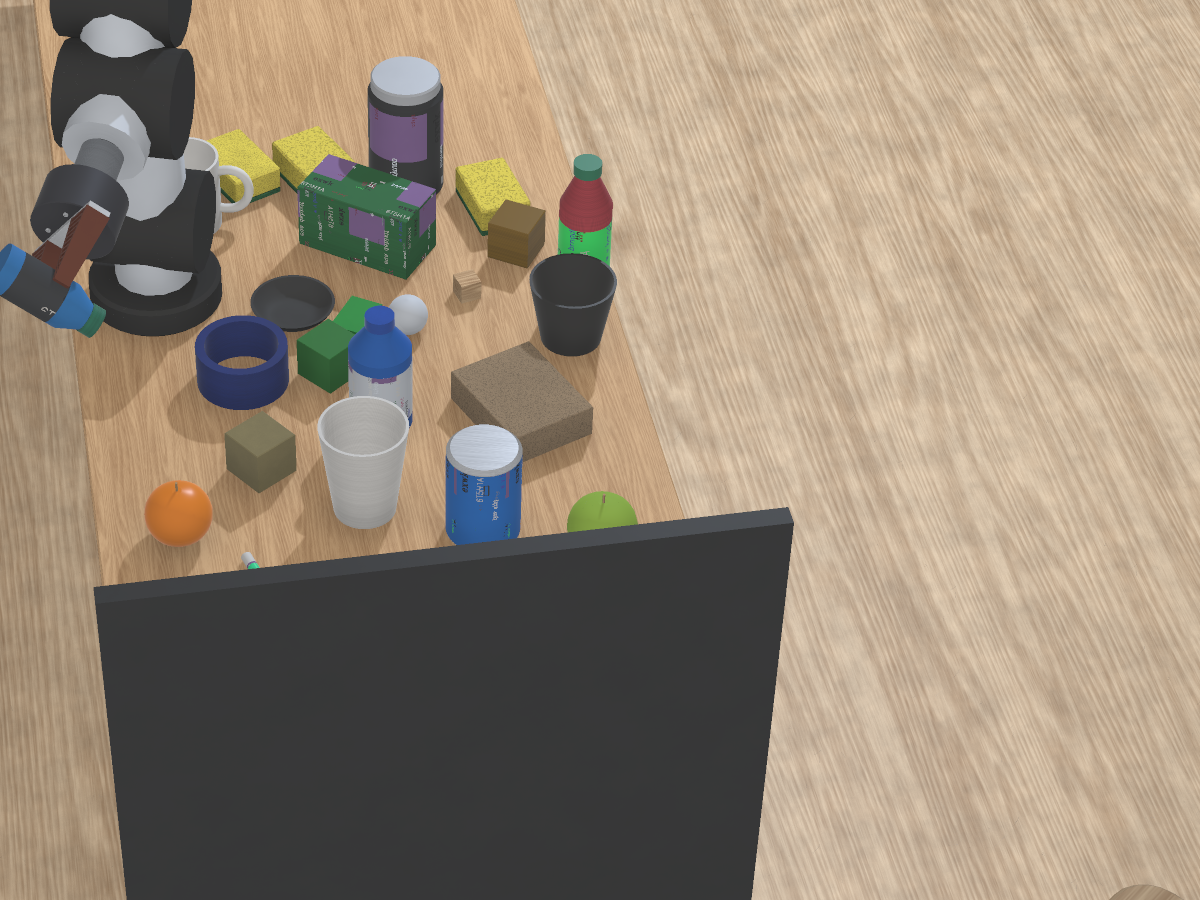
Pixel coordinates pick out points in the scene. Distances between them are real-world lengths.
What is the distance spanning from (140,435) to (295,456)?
169 millimetres

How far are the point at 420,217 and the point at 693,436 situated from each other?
939 millimetres

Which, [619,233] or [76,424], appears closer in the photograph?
[76,424]

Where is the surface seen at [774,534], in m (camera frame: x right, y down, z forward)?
(0.150, 0.073, 2.570)

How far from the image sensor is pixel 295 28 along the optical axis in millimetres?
3576

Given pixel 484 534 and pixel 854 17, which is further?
pixel 854 17

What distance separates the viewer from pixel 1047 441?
160.68 inches

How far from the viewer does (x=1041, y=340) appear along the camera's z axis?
4241 mm

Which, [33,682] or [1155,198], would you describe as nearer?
[33,682]

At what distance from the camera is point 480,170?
332.3 centimetres

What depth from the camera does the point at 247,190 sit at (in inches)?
128.14

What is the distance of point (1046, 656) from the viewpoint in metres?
3.78

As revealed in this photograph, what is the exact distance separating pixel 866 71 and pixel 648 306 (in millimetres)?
697

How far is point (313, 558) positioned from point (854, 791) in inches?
37.62

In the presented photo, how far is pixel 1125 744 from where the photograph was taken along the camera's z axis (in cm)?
367.0

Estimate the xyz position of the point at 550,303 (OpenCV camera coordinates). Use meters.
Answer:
(-0.051, -0.152, 3.089)

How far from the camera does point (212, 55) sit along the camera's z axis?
11.574 feet
